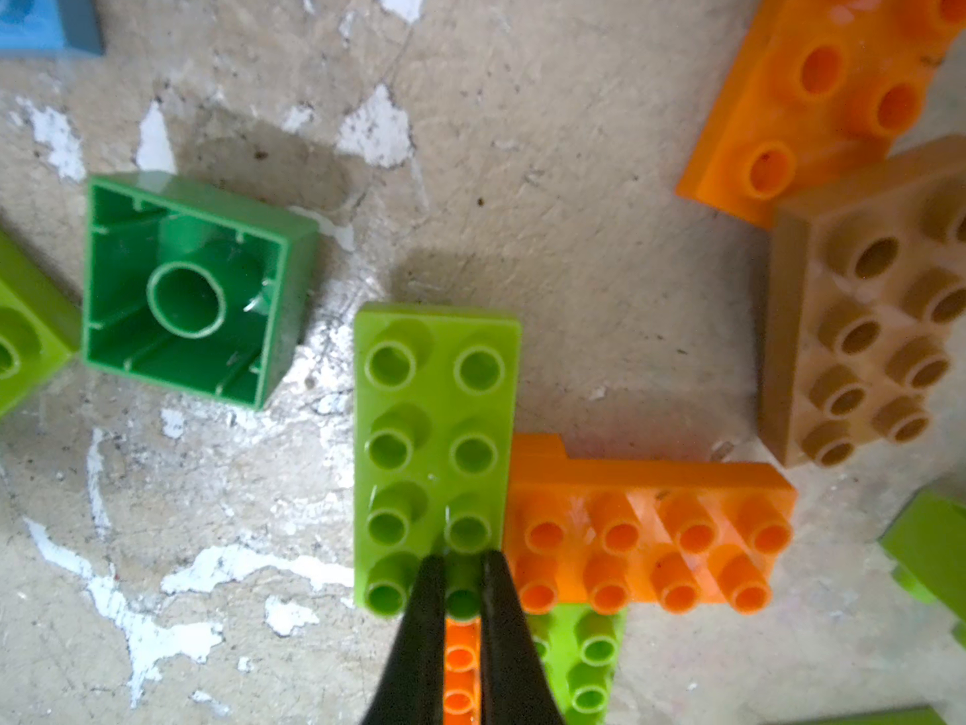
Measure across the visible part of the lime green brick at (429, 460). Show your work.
True size ≈ 4.8 cm
Opposite edges: (424, 556), (438, 307)
Apparent size = √((438 − 424)² + (556 − 307)²) = 249 px
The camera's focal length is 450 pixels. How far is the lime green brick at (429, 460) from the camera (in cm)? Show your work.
Depth = focal length × true size ÷ apparent size = 450 × 4.8 ÷ 249 = 8.7 cm
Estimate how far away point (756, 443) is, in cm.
11.6
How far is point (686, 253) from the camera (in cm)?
9.9
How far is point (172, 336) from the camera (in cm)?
8.9
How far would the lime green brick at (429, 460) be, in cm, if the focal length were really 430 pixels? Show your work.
Depth = focal length × true size ÷ apparent size = 430 × 4.8 ÷ 249 = 8.3 cm
